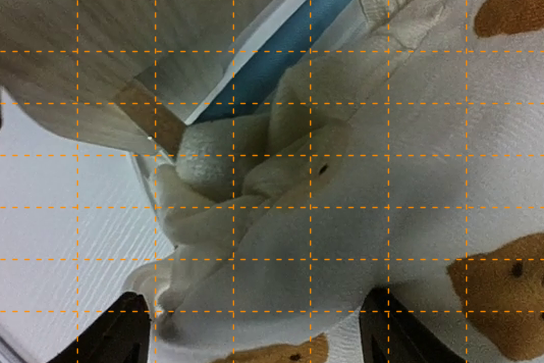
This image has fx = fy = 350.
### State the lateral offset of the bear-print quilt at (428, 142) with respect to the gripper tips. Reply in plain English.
I'd say 3.9 cm right.

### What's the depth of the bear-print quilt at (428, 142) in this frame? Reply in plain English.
Roughly 7.2 cm from the viewpoint.

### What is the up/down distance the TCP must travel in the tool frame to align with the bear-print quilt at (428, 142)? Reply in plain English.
5.4 cm up in the wrist view.

